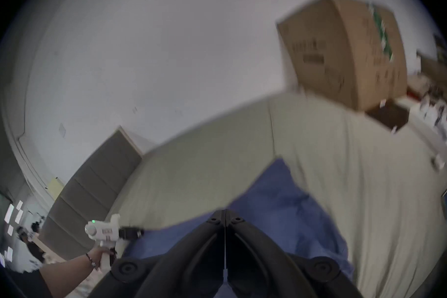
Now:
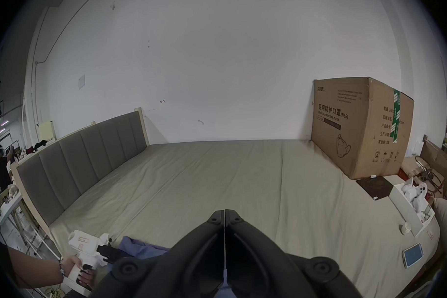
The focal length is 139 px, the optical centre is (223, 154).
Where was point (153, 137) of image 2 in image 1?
[143, 145]
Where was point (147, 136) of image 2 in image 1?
[138, 147]
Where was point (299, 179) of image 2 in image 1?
[296, 133]
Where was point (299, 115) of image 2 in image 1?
[275, 62]
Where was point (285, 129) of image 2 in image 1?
[267, 83]
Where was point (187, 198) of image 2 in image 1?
[180, 198]
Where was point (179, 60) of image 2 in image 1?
[132, 64]
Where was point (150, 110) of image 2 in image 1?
[129, 124]
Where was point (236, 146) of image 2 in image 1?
[221, 121]
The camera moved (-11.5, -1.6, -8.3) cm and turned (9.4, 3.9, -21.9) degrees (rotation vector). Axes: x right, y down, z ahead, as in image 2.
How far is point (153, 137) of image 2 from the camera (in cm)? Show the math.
Match in image 1: (143, 145)
Lens distortion: too large to triangulate
Estimated depth ≈ 126.3 cm
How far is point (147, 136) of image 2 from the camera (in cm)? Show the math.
Match in image 1: (138, 147)
Lens distortion: too large to triangulate
Estimated depth ≈ 126.8 cm
